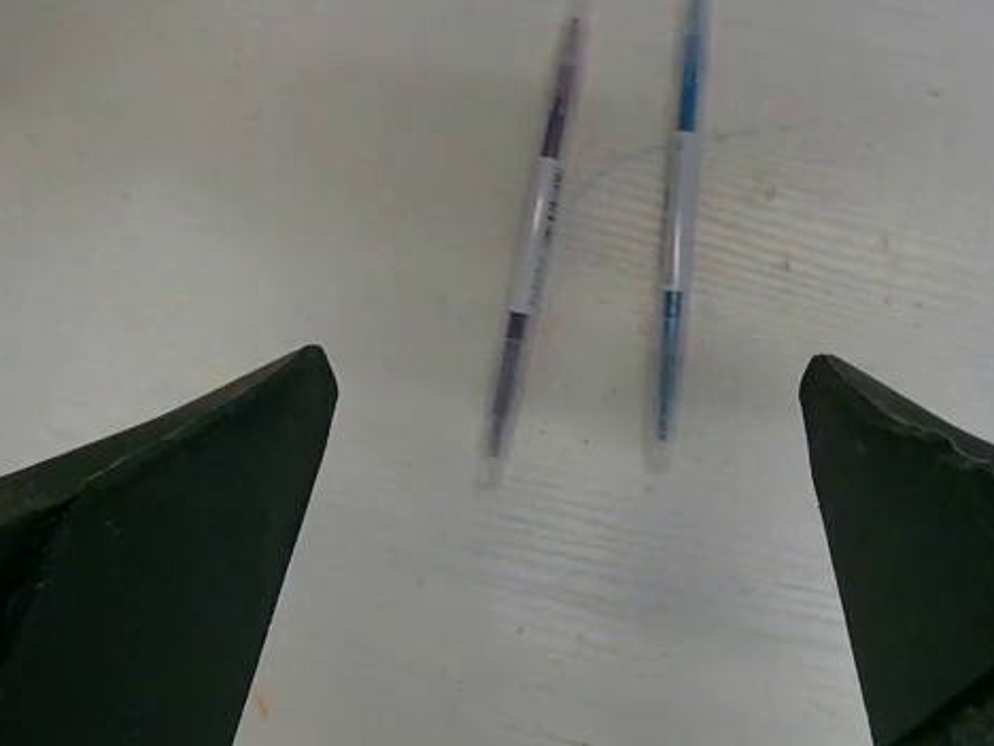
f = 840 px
L/R of the blue pen near column 687, row 147 w.r.t. gripper: right
fingertips to the blue pen near column 687, row 147 along approach axis: 11 centimeters
